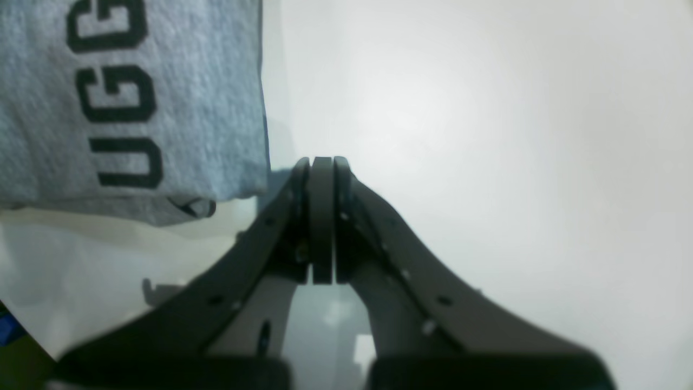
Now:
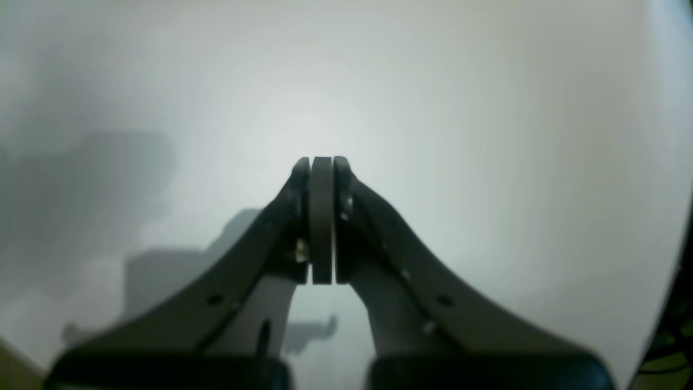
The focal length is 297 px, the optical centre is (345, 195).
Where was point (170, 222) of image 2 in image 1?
[208, 251]
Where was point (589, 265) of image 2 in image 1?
out of view
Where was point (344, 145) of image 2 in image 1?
[454, 173]
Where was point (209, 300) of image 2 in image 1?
on the gripper
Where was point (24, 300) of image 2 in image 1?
[74, 306]
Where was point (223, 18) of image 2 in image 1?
out of view
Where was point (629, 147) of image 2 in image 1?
out of view
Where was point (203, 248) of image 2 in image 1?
hidden
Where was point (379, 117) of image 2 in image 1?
[527, 128]
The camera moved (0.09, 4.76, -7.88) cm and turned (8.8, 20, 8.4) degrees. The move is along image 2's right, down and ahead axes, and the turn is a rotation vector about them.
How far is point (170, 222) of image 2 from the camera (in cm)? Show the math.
Match in image 1: (208, 251)
Lens distortion: small
With the camera's turn undone = (208, 251) rotated by (-8.8, -20, -8.4) degrees = (55, 360)
Shift in y = 360 − 222 = 138 px
Pixels from centre = 360 − 195 = 165 px
Depth = (focal length × move down − pixels from centre × move ahead) ÷ shift = (297 × 4.76 − 165 × (-7.88)) ÷ 138 = (1413.72 − (-1300.2)) ÷ 138 = 2713.92 ÷ 138 = 19.7 cm
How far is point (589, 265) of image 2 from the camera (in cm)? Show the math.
Match in image 1: out of view, so can't triangulate
Depth by eye ≈ 31.5 cm
